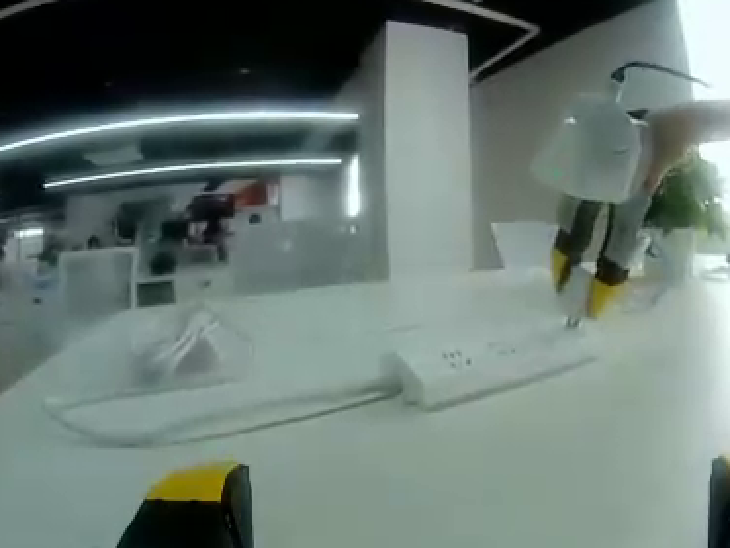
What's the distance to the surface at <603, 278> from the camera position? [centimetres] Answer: The depth is 30.4 centimetres.
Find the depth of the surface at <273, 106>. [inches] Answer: Its depth is about 161.8 inches.
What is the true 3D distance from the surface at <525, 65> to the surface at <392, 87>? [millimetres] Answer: 1218 millimetres or so.
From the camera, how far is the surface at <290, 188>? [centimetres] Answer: It's about 445.2 centimetres away.
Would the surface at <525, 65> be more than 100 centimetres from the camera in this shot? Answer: Yes.
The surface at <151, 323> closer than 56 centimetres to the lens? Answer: No.
